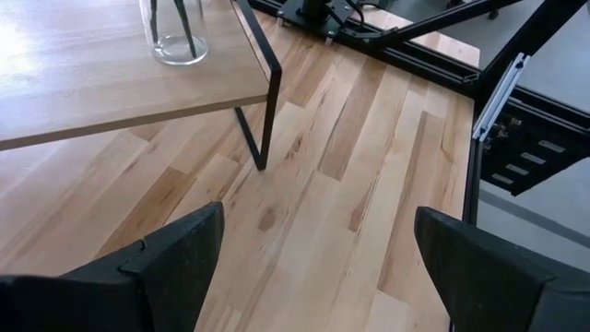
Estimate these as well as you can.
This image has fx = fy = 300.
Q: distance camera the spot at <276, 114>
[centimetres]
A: 47.9 centimetres
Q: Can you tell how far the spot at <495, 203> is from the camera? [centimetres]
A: 149.7 centimetres
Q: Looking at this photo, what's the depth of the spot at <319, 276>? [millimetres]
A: 359 millimetres
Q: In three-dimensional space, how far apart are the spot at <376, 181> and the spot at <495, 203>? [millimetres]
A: 1385 millimetres
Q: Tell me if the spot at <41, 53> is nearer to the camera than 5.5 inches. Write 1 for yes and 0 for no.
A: 0
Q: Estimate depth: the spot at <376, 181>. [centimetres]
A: 44.4 centimetres
